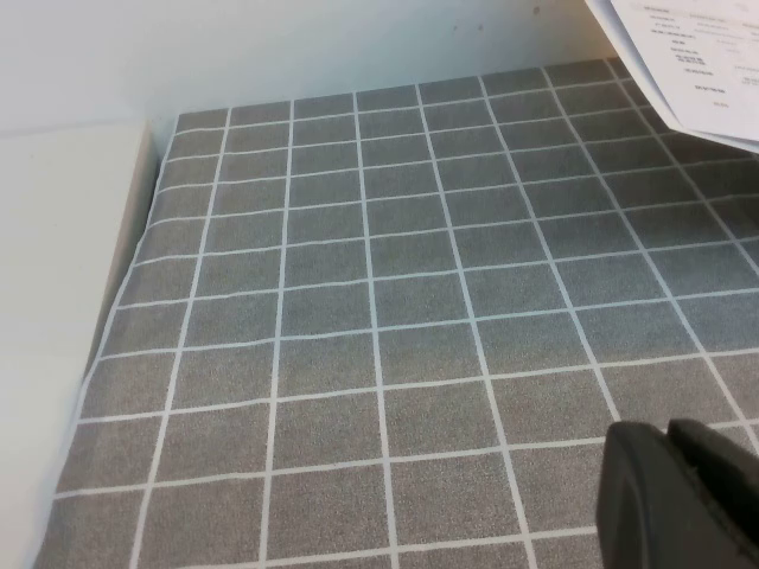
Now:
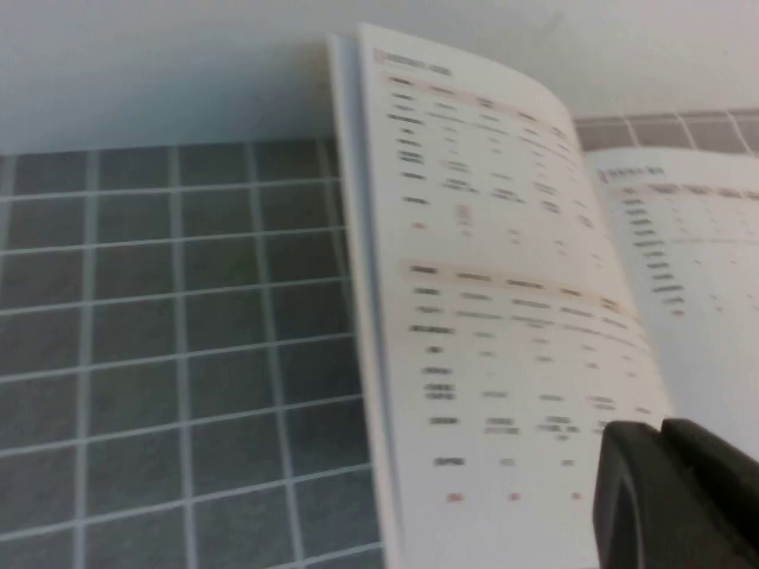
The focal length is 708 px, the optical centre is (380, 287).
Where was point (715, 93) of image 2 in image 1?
out of view
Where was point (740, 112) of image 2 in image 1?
out of view
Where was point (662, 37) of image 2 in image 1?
out of view
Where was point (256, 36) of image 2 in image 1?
out of view
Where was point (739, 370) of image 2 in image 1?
out of view
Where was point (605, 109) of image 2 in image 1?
out of view
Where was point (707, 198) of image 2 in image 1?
out of view
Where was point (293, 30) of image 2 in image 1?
out of view
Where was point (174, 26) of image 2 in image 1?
out of view
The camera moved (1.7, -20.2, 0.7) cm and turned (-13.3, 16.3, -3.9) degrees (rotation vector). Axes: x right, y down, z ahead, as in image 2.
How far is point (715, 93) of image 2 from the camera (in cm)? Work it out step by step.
Same point in image 1: out of view, so can't triangulate
Depth ≈ 56.3 cm
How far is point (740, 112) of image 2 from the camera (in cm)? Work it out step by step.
Same point in image 1: out of view, so can't triangulate
Depth ≈ 59.4 cm
